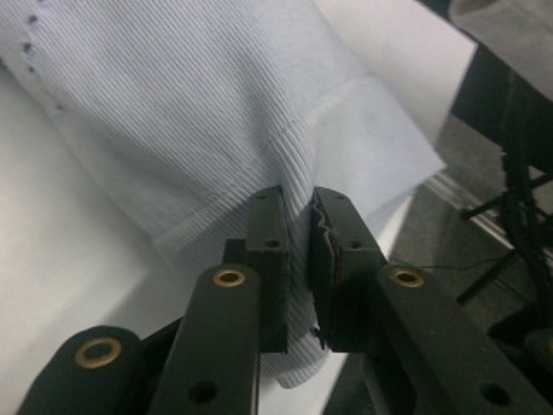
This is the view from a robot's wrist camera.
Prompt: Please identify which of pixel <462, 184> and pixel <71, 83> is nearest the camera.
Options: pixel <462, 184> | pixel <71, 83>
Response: pixel <71, 83>

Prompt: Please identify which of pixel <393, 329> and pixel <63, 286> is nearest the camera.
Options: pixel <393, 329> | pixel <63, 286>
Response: pixel <393, 329>

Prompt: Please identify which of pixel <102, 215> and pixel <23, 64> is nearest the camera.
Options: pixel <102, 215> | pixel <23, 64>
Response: pixel <23, 64>

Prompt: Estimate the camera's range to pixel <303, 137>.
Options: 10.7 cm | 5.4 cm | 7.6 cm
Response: 10.7 cm

